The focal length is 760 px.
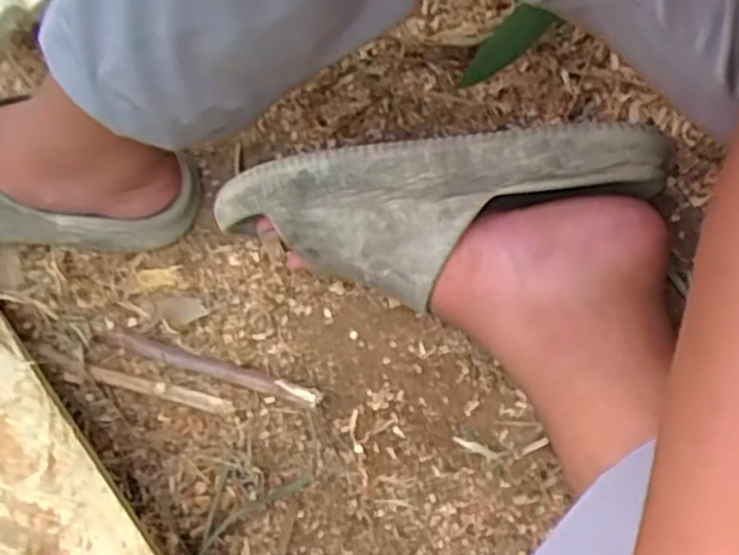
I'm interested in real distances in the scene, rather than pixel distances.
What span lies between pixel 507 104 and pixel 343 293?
19.0cm

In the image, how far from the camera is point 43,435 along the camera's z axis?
0.488 meters

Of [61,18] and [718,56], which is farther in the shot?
[61,18]

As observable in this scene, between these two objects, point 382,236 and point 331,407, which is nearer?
point 382,236

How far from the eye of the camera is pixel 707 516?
0.266 meters

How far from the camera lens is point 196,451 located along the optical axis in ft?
1.867

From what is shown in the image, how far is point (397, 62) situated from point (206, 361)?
0.921 ft

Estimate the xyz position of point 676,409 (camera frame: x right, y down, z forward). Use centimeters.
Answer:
(11.7, 5.0, 29.0)

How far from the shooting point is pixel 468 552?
0.514 meters

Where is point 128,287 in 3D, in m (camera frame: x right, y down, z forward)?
(-0.200, 0.008, 0.631)

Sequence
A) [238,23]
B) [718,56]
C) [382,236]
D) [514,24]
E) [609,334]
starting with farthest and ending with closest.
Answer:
1. [514,24]
2. [382,236]
3. [609,334]
4. [238,23]
5. [718,56]

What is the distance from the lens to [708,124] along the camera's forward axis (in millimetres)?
363

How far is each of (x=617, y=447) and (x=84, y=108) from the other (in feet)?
1.279

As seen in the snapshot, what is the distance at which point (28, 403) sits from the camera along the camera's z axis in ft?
1.656

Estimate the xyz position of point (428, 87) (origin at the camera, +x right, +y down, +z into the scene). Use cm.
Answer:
(4.6, -14.9, 59.7)

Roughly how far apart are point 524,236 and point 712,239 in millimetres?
165

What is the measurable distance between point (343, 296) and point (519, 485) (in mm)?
184

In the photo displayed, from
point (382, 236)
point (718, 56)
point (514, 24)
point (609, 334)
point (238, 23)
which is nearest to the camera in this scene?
point (718, 56)

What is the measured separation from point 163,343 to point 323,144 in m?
0.206

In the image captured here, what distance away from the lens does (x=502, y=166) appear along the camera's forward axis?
45.9cm

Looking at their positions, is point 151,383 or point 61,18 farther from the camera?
point 151,383

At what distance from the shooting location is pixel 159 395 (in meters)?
0.596

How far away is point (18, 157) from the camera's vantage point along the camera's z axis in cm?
55.4
